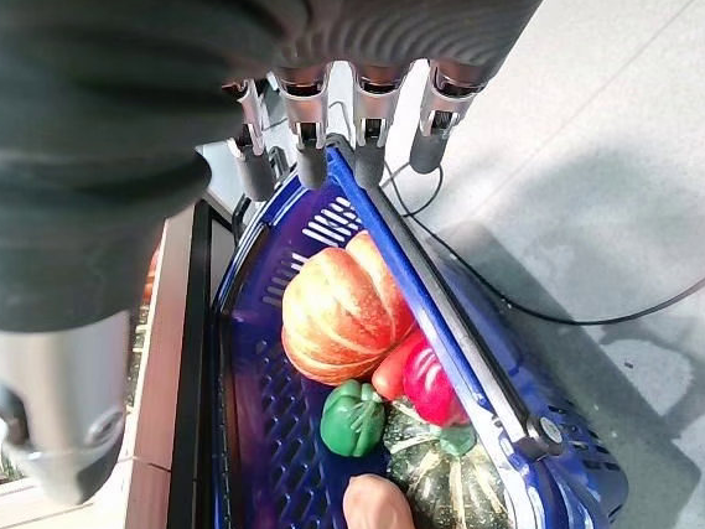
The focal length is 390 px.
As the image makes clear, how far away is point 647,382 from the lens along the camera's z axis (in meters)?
0.445

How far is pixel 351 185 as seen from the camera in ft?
1.156

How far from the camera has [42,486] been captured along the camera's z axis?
66 millimetres

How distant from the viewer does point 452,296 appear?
240mm

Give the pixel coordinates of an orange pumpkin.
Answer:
[343,310]

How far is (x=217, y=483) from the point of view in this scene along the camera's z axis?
0.364m

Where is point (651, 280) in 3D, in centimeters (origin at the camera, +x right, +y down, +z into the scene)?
(35.6, 2.1, 47.8)

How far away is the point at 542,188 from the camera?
0.622 metres

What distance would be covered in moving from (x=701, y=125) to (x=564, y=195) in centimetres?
16.7

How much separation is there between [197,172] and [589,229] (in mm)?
601

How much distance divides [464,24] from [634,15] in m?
0.764

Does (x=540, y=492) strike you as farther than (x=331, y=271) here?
No

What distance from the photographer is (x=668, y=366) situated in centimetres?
43.8

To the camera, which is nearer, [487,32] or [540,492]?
[487,32]

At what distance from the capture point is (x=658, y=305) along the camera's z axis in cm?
46.3

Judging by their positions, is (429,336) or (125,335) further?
(429,336)

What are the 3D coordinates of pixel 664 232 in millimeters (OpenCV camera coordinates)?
(378, -38, 488)

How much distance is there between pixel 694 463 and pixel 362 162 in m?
0.479
